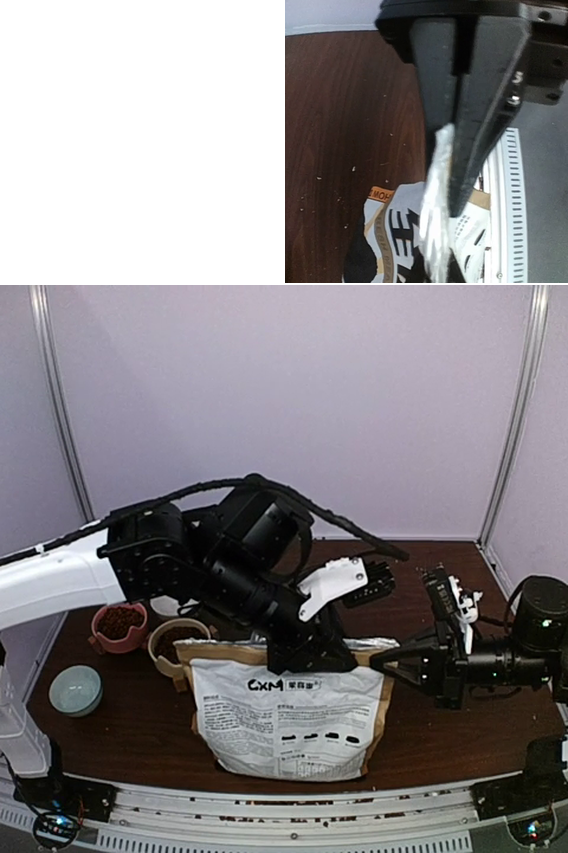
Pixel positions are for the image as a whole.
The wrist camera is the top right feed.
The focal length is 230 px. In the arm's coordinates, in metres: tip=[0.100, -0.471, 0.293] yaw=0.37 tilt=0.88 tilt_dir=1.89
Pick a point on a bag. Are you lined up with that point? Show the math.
Bag: pixel (437, 174)
Going straight down, the gripper lands at: (425, 246)
Offset right in the image ≈ 0.000 m
Offset up in the image ≈ 0.032 m
Image right, in the arm's axes = (cos(yaw), sin(yaw)) = (cos(0.37), sin(0.37)) = (0.932, 0.362)
Image up, in the arm's axes = (-sin(yaw), cos(yaw)) = (-0.362, 0.932)
Move = offset right × image right + offset up × image up = 0.000 × (0.932, 0.362) + 0.032 × (-0.362, 0.932) = (-0.012, 0.030) m
Goal = tip + move = (0.100, -0.471) + (-0.012, 0.030) = (0.088, -0.441) m
Distance to move = √((-0.012)² + 0.030²) = 0.032 m
Lined up (within 0.02 m)? 0.032 ≥ 0.02, so no
